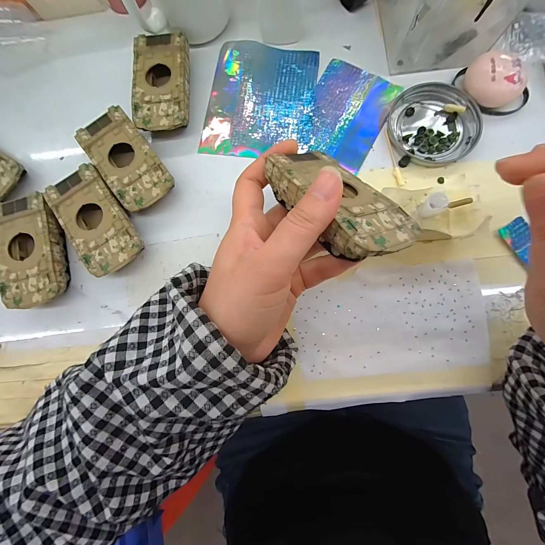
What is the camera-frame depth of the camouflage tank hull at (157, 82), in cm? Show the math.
Opposite edges: (160, 34), (160, 131)
Physical span across the view ≈ 9.4 cm
Apparent span = 131 - 34 = 97 px
Focal length ≈ 260 px
Depth = focal length × physical span / apparent span = 260 × 9.4 / 97 = 25.2 cm
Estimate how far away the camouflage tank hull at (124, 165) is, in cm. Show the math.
Opposite edges: (95, 119), (155, 203)
Physical span across the view ≈ 9.6 cm
Apparent span = √((155 - 95)² + (203 - 119)²) = 103 px
Depth = focal length × physical span / apparent span = 260 × 9.6 / 103 = 24.2 cm
